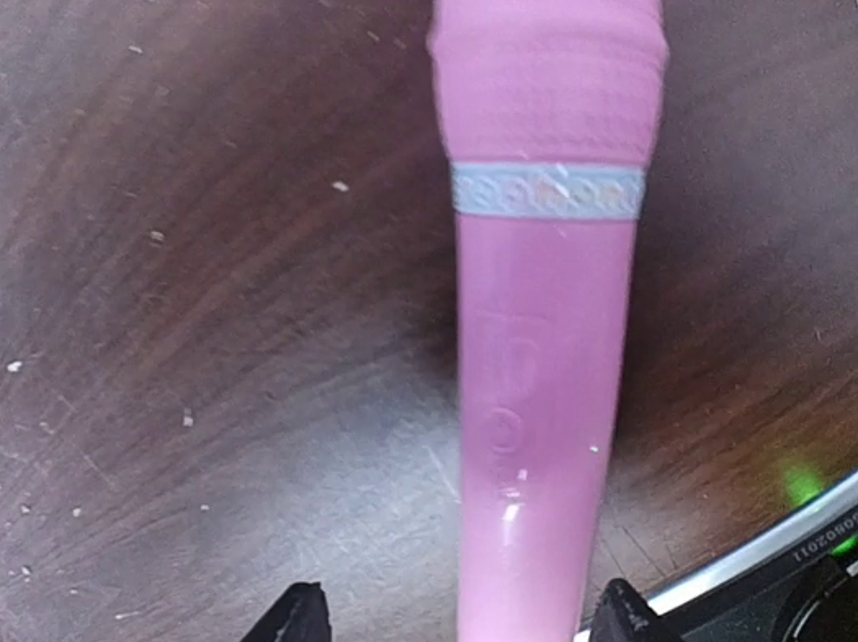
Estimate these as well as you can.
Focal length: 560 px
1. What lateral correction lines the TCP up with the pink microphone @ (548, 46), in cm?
1.5 cm right
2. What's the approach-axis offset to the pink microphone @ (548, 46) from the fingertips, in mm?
33 mm
